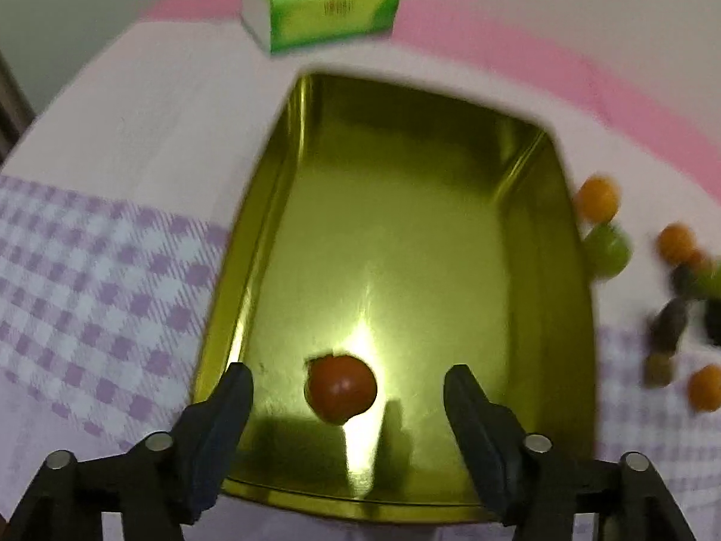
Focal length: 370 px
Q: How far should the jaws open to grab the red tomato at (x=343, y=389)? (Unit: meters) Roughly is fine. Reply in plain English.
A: The red tomato at (x=343, y=389) has a width of 0.03 meters.
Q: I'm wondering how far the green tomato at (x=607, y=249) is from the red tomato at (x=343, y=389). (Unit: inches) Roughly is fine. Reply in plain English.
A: The estimated distance from the green tomato at (x=607, y=249) to the red tomato at (x=343, y=389) is 8 inches.
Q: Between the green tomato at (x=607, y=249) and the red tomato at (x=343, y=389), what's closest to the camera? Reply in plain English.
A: Checking the green tomato at (x=607, y=249) against the red tomato at (x=343, y=389), the one with less depth is the red tomato.
